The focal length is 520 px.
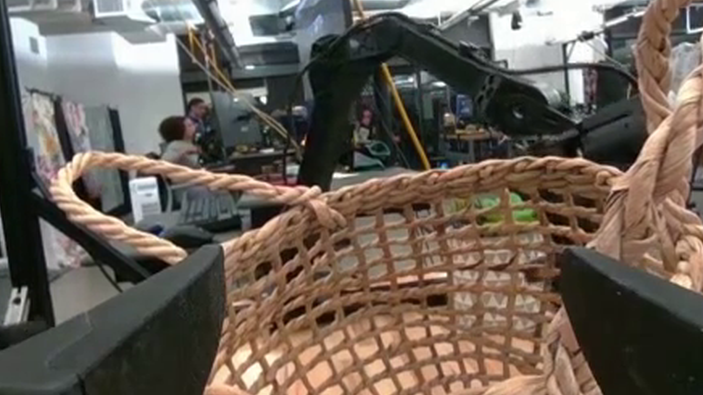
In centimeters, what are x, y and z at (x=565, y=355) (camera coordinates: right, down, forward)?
(6.0, 4.5, 15.0)

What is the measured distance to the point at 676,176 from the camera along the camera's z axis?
4.76 inches

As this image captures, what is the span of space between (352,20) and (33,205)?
740mm

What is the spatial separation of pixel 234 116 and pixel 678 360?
172.33 inches

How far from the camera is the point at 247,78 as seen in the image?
5084mm

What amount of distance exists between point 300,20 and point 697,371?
59.40 inches

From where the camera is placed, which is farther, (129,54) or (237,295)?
(129,54)

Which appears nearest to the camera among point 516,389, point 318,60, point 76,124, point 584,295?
point 584,295

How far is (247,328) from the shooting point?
37.2cm

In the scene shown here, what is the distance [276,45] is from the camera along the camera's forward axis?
17.145 feet

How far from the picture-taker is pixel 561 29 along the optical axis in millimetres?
5355

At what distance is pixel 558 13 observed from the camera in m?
5.339

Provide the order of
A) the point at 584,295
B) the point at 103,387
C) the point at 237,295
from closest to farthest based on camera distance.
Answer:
the point at 103,387, the point at 584,295, the point at 237,295

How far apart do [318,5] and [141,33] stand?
461.3 centimetres

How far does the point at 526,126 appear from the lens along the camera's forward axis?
536 millimetres

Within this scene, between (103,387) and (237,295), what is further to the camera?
(237,295)

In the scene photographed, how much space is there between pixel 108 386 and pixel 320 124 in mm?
640

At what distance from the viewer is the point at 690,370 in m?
0.074

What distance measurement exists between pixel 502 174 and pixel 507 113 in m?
0.219

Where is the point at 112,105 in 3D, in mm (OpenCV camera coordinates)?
(-2400, -924, 5215)

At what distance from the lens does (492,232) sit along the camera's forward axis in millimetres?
372

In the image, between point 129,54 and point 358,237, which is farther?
point 129,54

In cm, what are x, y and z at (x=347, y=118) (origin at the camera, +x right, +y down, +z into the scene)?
(-0.6, -10.5, 69.0)
